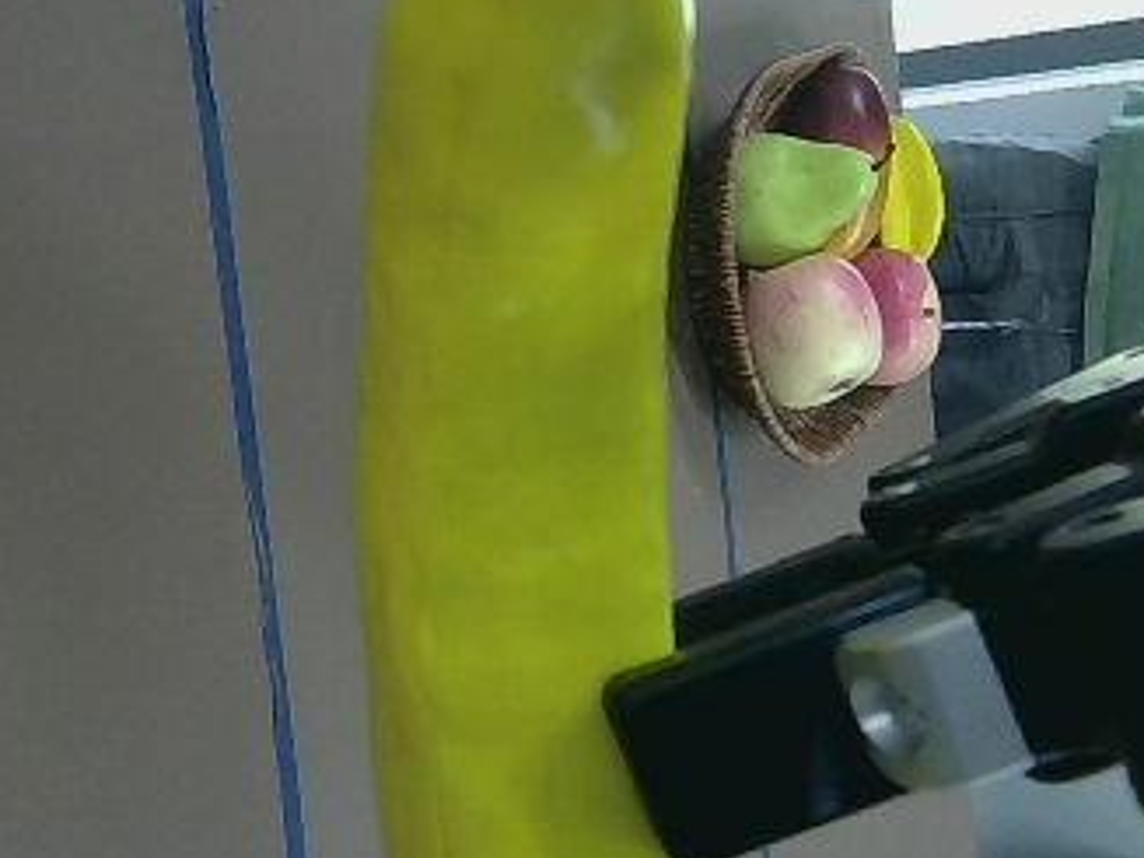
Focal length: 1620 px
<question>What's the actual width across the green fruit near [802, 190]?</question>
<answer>About 2.9 inches.</answer>
